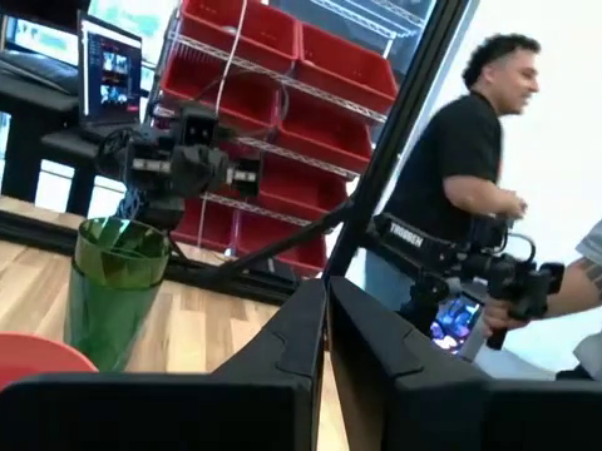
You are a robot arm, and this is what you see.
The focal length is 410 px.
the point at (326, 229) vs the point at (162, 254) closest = The point at (162, 254).
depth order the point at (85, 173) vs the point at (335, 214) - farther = The point at (85, 173).
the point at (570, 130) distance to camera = 2543 mm.
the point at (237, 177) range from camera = 578 mm.
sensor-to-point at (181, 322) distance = 636 mm.
